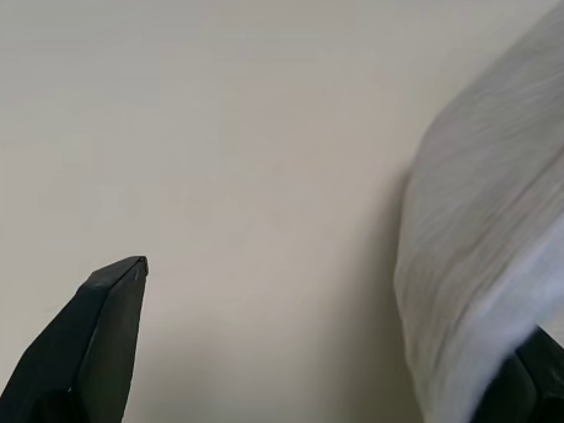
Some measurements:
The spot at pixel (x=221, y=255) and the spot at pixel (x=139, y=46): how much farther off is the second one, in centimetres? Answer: 16.7
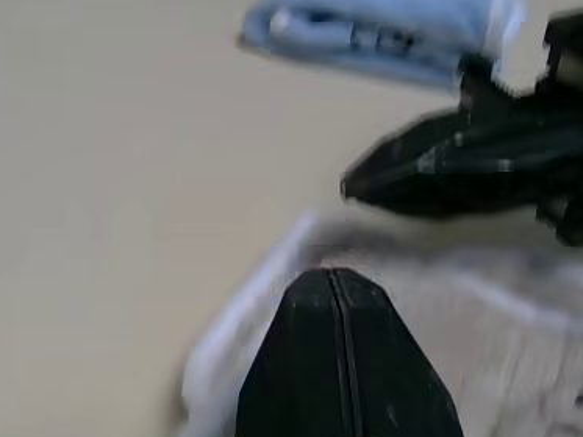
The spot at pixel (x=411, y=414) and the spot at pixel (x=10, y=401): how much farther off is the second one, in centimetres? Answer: 11.0
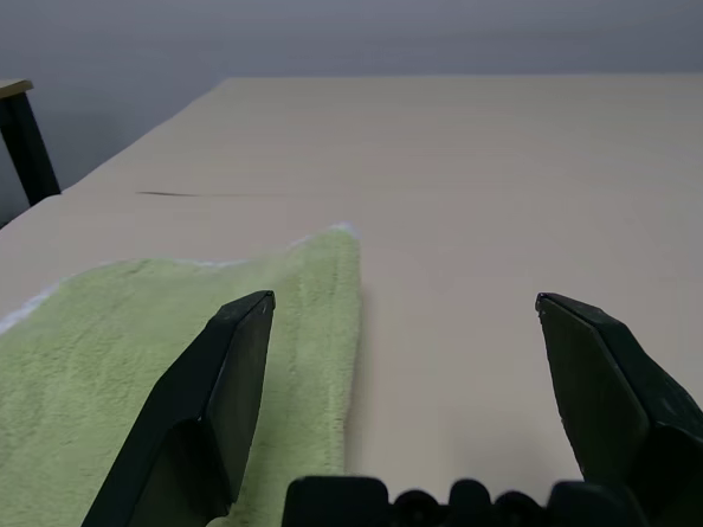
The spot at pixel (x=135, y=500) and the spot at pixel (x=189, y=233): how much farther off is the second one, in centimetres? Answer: 30.2
